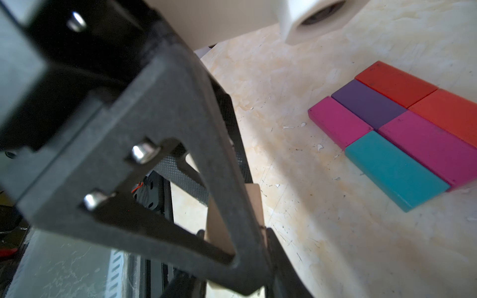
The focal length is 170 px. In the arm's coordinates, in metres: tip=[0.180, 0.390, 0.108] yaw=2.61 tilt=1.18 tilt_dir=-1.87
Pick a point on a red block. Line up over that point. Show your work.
Red block: at (400, 86)
Spot straight below the gripper: (233, 238)
Gap right in the picture ≈ 0.144 m
Gap up in the picture ≈ 0.123 m
Picture right, in the arm's axes = (cos(yaw), sin(yaw)) = (cos(2.61), sin(2.61)) = (-0.862, 0.507)
Picture up, in the arm's axes = (-sin(yaw), cos(yaw)) = (-0.507, -0.862)
Move = gap right × picture right + gap up × picture up = 0.144 × (-0.862, 0.507) + 0.123 × (-0.507, -0.862) = (-0.186, -0.033) m
New position = tip + move = (0.180, 0.390) + (-0.186, -0.033) = (-0.006, 0.357) m
Distance to move = √((-0.186)² + (-0.033)²) = 0.189 m
Lined up before moving (within 0.02 m)? 0.189 ≥ 0.02, so no
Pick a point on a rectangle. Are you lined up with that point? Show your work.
Rectangle: at (406, 181)
Spot straight below the gripper: (233, 238)
Gap right in the picture ≈ 0.109 m
Gap up in the picture ≈ 0.040 m
Picture right, in the arm's axes = (cos(yaw), sin(yaw)) = (cos(2.61), sin(2.61)) = (-0.862, 0.507)
Picture up, in the arm's axes = (-sin(yaw), cos(yaw)) = (-0.507, -0.862)
Move = gap right × picture right + gap up × picture up = 0.109 × (-0.862, 0.507) + 0.040 × (-0.507, -0.862) = (-0.114, 0.021) m
New position = tip + move = (0.180, 0.390) + (-0.114, 0.021) = (0.066, 0.411) m
Distance to move = √((-0.114)² + 0.021²) = 0.116 m
Lined up (within 0.02 m)? 0.116 ≥ 0.02, so no
